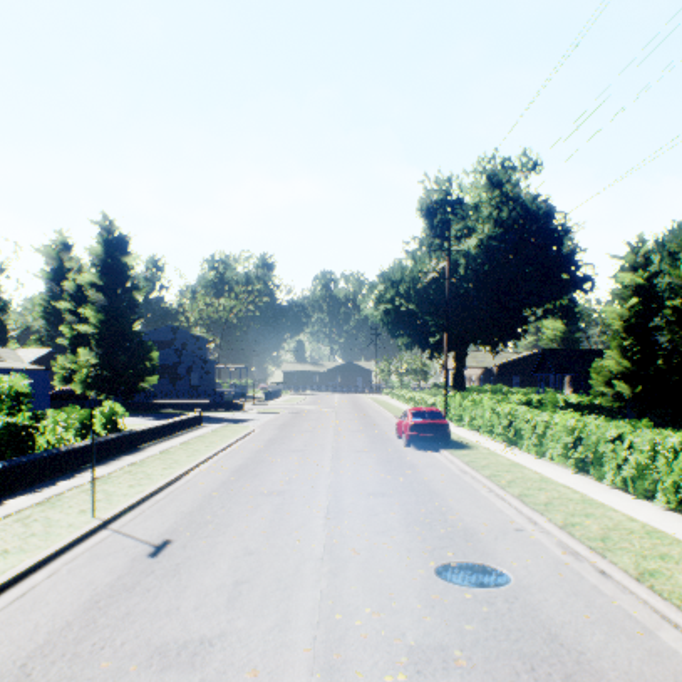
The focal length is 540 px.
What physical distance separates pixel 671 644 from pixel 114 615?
21.6 ft

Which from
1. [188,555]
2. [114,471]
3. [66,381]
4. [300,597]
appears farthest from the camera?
[66,381]

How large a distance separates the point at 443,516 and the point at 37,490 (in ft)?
32.6

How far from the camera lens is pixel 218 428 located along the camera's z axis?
29.5 m

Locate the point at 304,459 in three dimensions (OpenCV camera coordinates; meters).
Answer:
(-1.34, 4.40, 18.91)

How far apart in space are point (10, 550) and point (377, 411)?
40.8 meters

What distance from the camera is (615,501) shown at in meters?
12.5

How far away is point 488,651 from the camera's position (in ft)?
18.0

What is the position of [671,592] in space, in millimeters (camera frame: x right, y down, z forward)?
(4491, 3453, 7001)

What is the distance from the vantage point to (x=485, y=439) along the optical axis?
25.2 meters

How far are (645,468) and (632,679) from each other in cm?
872

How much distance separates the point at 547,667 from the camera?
5192 millimetres

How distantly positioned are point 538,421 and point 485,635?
1472 centimetres

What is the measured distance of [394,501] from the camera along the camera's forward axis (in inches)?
494

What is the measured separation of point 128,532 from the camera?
9773mm

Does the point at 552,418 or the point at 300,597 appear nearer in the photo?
the point at 300,597

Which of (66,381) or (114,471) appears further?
(66,381)

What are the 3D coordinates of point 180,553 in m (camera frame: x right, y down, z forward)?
(-2.70, 3.61, 8.54)

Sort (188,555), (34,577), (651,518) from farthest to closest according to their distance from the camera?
(651,518)
(188,555)
(34,577)

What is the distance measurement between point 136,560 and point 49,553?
1396 millimetres

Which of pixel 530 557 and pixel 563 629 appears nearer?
pixel 563 629

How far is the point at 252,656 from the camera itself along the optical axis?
5291mm

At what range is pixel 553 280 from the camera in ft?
197
